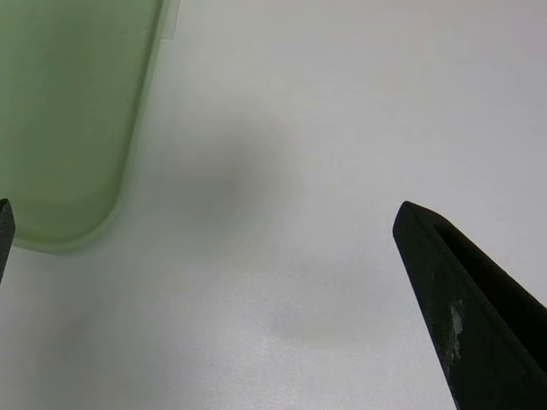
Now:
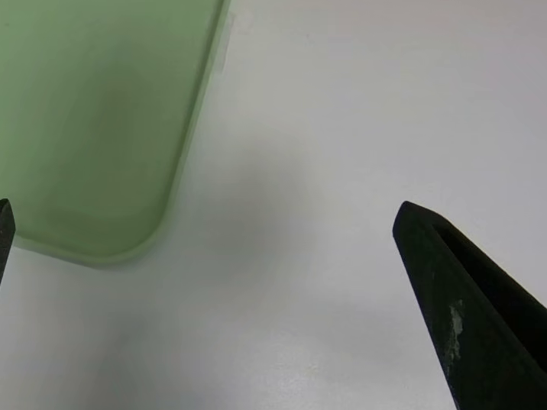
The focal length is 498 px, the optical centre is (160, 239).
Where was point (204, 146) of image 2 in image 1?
[157, 119]
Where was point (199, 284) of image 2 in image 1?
[157, 263]
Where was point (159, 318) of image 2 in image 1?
[118, 299]
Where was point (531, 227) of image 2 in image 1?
[484, 192]
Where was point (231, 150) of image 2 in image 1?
[186, 122]
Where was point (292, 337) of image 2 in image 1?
[253, 311]
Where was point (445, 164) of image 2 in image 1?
[401, 131]
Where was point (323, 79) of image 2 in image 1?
[278, 44]
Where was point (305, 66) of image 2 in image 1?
[259, 31]
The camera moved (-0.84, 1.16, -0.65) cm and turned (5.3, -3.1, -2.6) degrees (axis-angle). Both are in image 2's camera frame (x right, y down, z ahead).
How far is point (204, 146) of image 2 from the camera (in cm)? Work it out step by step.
Same point in image 1: (157, 119)
Lens distortion: small
Without the rotation = (157, 119) rotated by (-5.3, 3.1, 2.6) degrees = (188, 167)
Shift in y = 167 - 146 = 21 px
Pixels from centre = 167 - 239 = -72 px
Depth = (focal length * move down - pixels from centre * move ahead) / shift = (498 * 1.16 - (-72) * (-0.65)) / 21 = (577.68 - 46.8) / 21 = 530.88 / 21 = 25.3 cm
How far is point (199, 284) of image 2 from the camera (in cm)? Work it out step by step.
Same point in image 1: (157, 263)
Lens distortion: small
Without the rotation = (157, 263) rotated by (-5.3, 3.1, 2.6) degrees = (182, 310)
Shift in y = 310 - 284 = 26 px
Pixels from centre = 310 - 239 = 71 px
Depth = (focal length * move down - pixels from centre * move ahead) / shift = (498 * 1.16 - 71 * (-0.65)) / 26 = (577.68 - (-46.15)) / 26 = 623.83 / 26 = 24.0 cm
